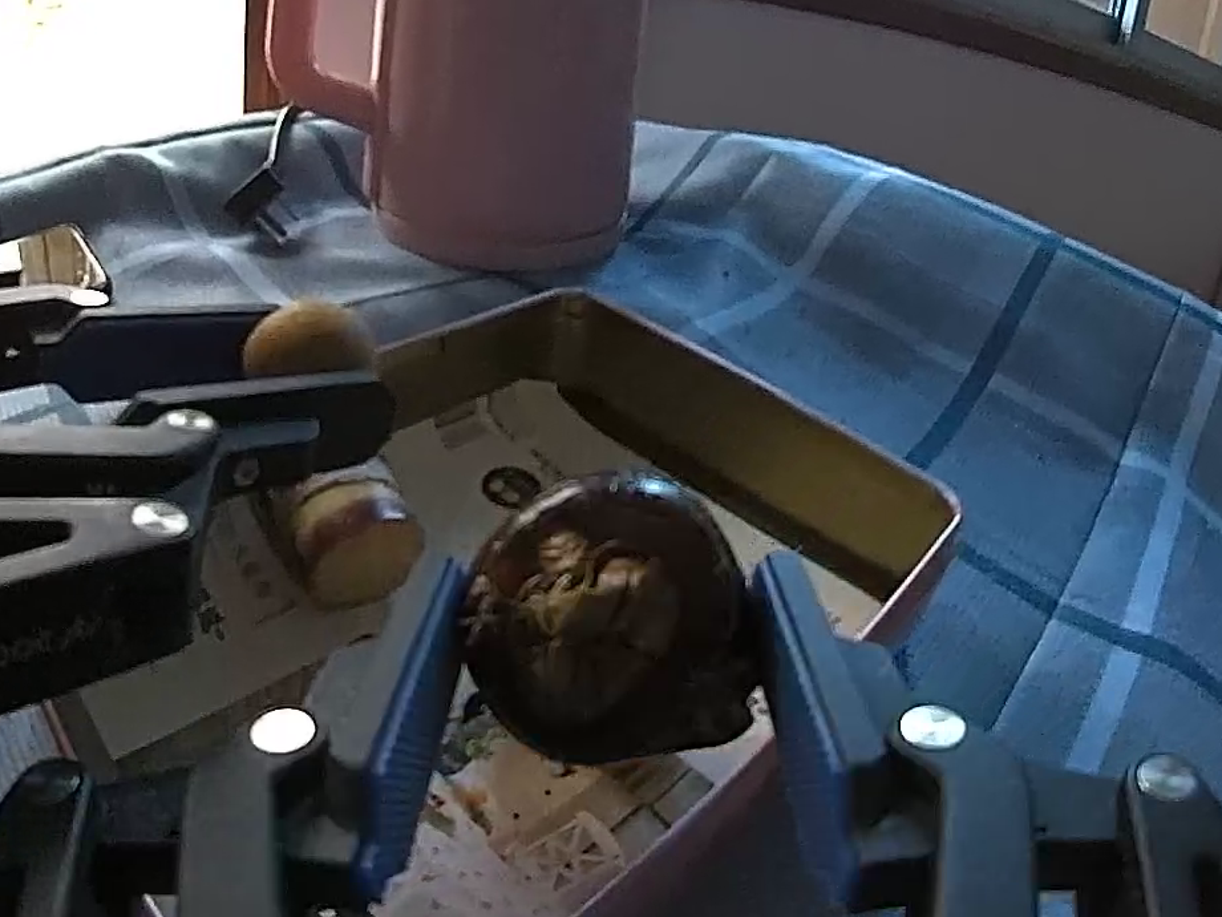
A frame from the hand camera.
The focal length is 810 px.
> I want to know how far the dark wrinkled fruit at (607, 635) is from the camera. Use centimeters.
Looking through the camera, the dark wrinkled fruit at (607, 635) is about 9.8 centimeters away.
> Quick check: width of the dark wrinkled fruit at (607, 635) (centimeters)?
The estimated width of the dark wrinkled fruit at (607, 635) is 3.8 centimeters.
